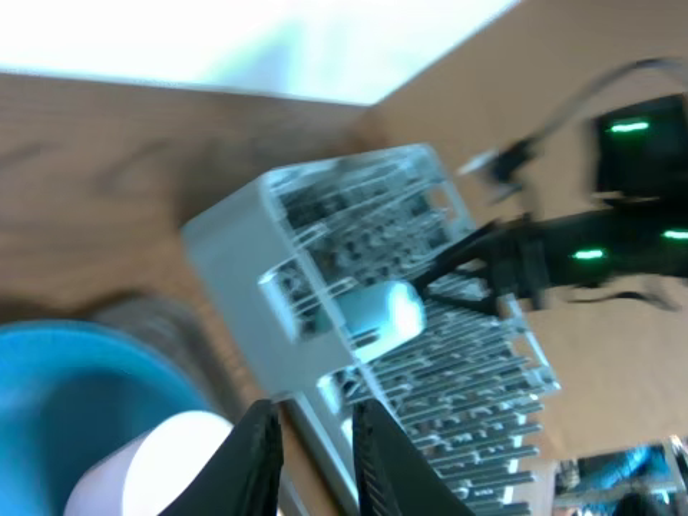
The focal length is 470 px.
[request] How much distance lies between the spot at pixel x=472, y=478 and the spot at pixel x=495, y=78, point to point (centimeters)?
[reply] About 66.3 centimeters.
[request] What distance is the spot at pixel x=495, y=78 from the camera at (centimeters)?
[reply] About 84.4 centimeters.
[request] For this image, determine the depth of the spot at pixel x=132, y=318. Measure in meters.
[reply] About 0.323 meters.
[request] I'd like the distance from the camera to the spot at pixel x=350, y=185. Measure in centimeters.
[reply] About 64.7 centimeters.
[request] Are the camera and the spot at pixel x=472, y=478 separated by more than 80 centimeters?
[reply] No.
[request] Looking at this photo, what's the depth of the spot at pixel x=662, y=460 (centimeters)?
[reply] About 261.2 centimeters.
